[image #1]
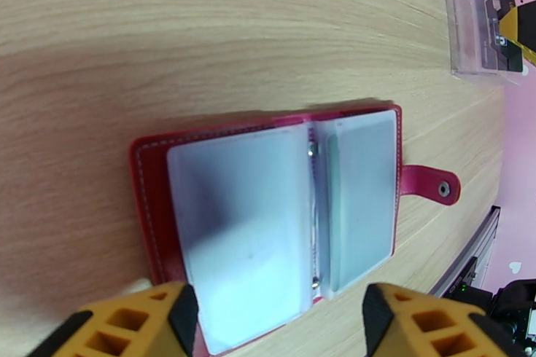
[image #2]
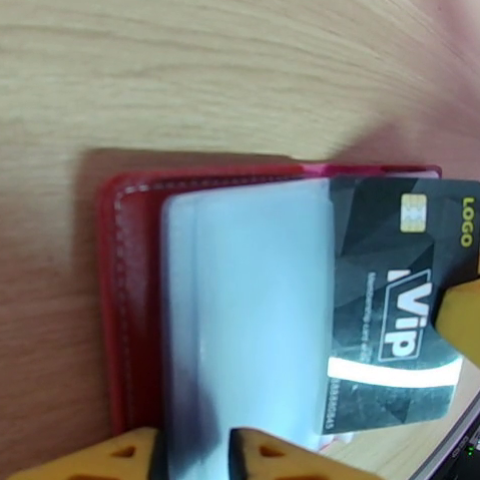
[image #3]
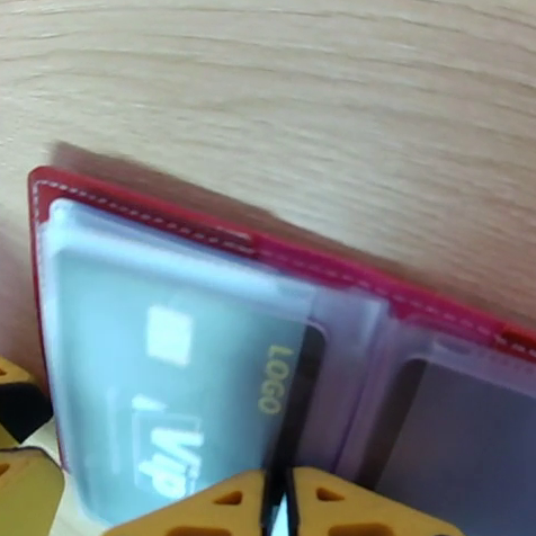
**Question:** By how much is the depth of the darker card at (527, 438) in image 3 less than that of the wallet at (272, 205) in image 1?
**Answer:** 47 millimeters

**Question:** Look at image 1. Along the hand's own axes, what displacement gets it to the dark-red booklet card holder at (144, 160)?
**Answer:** 42 millimeters left; 40 millimeters up; 20 millimeters forward

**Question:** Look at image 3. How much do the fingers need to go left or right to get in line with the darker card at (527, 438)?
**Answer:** 44 millimeters right

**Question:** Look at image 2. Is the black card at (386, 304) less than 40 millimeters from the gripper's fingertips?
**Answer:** no

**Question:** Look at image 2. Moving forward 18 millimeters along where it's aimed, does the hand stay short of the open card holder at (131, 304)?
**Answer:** no

